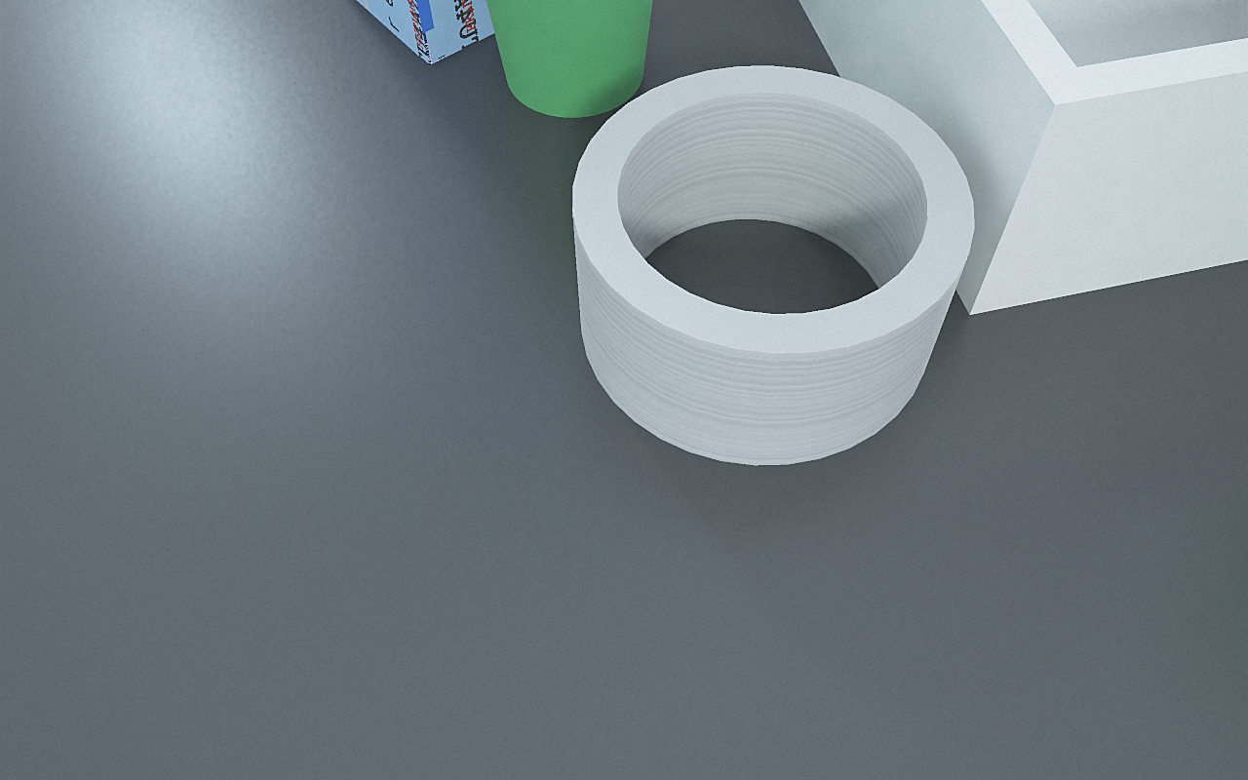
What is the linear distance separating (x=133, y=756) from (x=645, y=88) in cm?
24.9

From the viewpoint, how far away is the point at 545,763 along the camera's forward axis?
0.751ft

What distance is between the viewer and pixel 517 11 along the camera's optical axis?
1.032 ft

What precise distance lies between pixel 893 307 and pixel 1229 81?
95 millimetres

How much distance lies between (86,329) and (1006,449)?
0.256 m

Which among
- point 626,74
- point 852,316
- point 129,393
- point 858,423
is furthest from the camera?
point 626,74

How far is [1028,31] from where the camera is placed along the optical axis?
25.2 centimetres

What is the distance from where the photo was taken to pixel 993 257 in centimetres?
27.9

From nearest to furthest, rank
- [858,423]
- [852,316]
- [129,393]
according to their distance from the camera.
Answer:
[852,316], [858,423], [129,393]

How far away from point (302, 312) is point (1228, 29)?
0.325 m

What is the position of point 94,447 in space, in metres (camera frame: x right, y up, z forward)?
(-0.139, -0.015, 0.277)

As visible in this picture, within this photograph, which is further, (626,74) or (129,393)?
(626,74)

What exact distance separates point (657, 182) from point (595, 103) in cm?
6.5

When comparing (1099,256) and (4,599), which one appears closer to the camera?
(4,599)

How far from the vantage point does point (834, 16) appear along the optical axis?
0.353 metres

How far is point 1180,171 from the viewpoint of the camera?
26.7 centimetres

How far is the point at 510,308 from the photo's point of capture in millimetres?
302

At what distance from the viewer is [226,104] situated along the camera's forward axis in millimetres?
354

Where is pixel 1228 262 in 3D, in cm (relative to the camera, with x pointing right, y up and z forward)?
(17.6, 3.7, 30.8)

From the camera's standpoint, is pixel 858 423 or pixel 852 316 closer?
pixel 852 316

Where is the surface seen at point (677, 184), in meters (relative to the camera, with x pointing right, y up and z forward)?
(0.015, 0.058, 0.300)

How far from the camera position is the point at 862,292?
0.997 ft

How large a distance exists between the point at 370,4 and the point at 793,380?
23.2 cm
